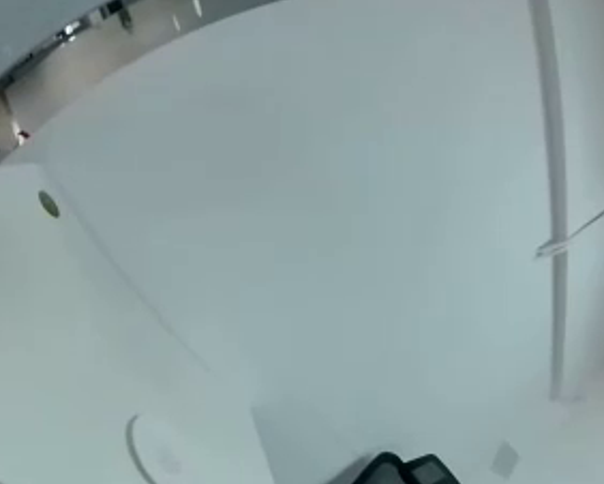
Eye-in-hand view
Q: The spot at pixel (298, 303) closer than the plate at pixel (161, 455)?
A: No
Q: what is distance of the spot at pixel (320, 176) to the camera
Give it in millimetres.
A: Seen from the camera, the spot at pixel (320, 176) lies at a depth of 879mm.
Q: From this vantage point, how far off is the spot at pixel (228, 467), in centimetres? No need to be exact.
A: The spot at pixel (228, 467) appears at a camera distance of 57cm.
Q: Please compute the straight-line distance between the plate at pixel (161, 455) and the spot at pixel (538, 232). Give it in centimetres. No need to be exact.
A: In the real scene, the plate at pixel (161, 455) and the spot at pixel (538, 232) are separated by 142cm, point to point.
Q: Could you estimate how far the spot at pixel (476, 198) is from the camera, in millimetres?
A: In camera coordinates, the spot at pixel (476, 198) has a depth of 1011mm.
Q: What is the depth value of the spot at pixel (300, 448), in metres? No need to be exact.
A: The distance from the camera to the spot at pixel (300, 448) is 1.02m.
